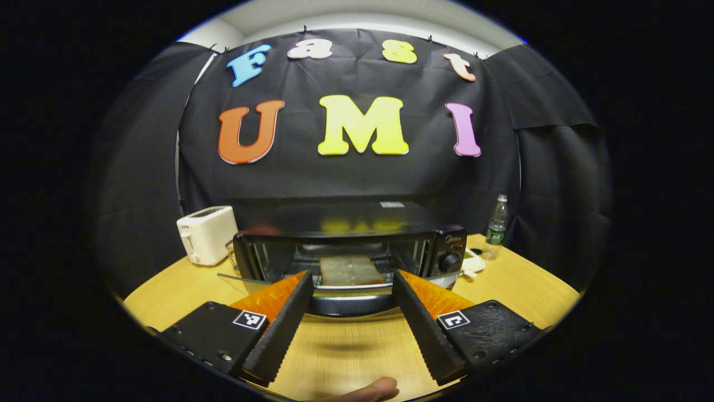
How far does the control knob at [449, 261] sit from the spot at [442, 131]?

61.2 cm.

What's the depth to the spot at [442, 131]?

59.4 cm.

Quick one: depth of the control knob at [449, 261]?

20.9 cm.

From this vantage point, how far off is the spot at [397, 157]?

60.7 cm.

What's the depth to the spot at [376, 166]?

60.9 cm.

